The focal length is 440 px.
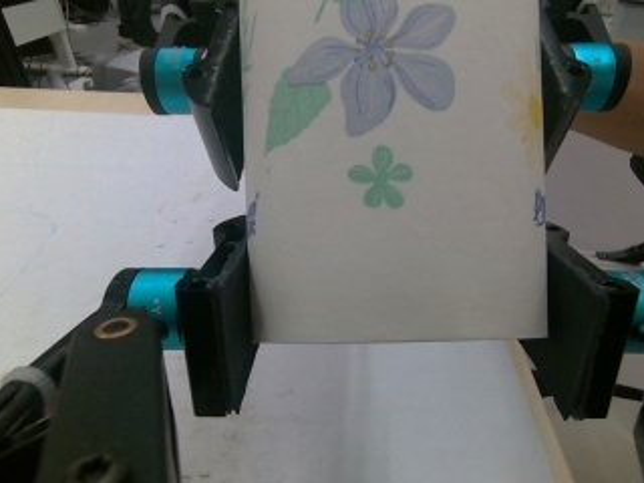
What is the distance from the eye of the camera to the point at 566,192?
1768 mm

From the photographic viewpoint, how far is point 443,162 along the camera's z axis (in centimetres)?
7.8

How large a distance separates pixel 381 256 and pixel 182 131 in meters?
0.435

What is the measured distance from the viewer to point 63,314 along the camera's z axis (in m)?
0.260

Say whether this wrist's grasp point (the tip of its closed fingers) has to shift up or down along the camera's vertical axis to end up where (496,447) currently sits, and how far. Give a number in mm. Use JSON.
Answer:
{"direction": "down", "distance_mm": 89}

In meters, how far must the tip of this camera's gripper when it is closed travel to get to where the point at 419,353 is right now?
0.146

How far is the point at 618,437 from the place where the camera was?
333 mm

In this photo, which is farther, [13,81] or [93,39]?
[93,39]

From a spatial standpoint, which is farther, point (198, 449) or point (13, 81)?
point (13, 81)

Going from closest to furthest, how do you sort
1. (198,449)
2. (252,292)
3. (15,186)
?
1. (252,292)
2. (198,449)
3. (15,186)

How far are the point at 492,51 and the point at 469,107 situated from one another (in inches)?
0.43

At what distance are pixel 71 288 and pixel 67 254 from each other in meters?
0.038

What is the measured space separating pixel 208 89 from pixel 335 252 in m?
0.049

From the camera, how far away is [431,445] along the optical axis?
200 millimetres

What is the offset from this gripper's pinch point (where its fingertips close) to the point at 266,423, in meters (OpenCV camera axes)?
(-0.042, 0.079, 0.095)

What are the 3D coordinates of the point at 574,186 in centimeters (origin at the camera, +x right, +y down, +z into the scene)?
(108.6, -23.8, 181.1)

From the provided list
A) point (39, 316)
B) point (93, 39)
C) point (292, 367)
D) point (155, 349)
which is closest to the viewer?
point (155, 349)

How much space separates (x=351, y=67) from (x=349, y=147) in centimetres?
1.4

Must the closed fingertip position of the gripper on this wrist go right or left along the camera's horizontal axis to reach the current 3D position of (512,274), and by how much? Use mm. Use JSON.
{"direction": "right", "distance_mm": 19}

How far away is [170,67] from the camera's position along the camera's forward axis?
4.03 inches

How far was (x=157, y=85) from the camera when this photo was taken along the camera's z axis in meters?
0.104

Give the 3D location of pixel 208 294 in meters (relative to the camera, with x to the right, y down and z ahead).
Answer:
(-0.018, 0.008, 0.069)

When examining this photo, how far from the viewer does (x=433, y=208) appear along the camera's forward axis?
3.06 inches

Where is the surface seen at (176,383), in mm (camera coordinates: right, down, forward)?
(-73, 72, 224)

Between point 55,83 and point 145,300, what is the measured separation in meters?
2.546

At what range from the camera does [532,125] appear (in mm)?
79

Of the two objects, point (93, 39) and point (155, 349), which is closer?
point (155, 349)
